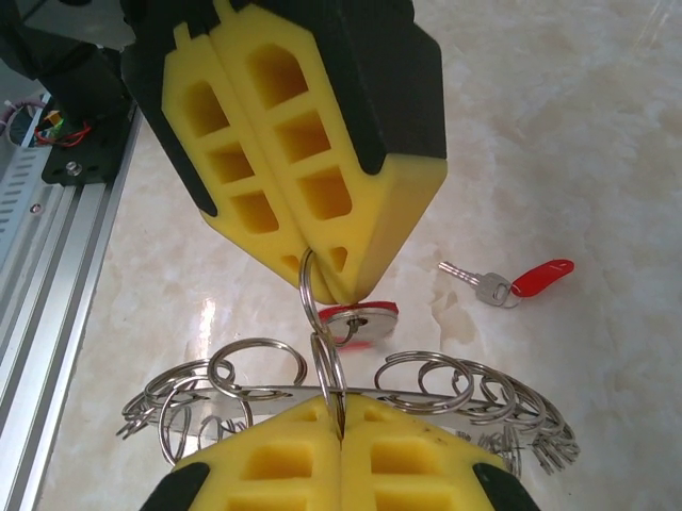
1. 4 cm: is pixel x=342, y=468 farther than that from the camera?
yes
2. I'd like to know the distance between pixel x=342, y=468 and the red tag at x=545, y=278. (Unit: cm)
27.0
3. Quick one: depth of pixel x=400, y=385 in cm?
27.8
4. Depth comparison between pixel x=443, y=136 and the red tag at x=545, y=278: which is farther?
red tag at x=545, y=278
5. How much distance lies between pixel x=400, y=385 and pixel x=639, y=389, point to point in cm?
15.1
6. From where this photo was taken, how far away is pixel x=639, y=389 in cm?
26.2
